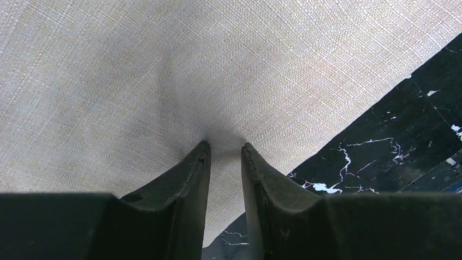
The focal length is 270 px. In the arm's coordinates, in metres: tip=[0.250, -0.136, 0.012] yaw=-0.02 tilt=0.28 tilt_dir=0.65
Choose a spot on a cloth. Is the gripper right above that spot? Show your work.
Cloth: pixel (142, 57)
Going straight down, the gripper lands at: (223, 144)
Gap right in the picture ≈ -0.032 m
Gap up in the picture ≈ 0.056 m
Picture right, in the arm's axes = (cos(yaw), sin(yaw)) = (cos(-0.02), sin(-0.02)) = (1.000, -0.020)
Picture up, in the arm's axes = (-sin(yaw), cos(yaw)) = (0.020, 1.000)
Move = gap right × picture right + gap up × picture up = -0.032 × (1.000, -0.020) + 0.056 × (0.020, 1.000) = (-0.031, 0.057) m
New position = tip + move = (0.250, -0.136) + (-0.031, 0.057) = (0.219, -0.079) m
Length of the move = √((-0.031)² + 0.057²) = 0.065 m
Lined up (within 0.02 m)? 0.065 ≥ 0.02, so no
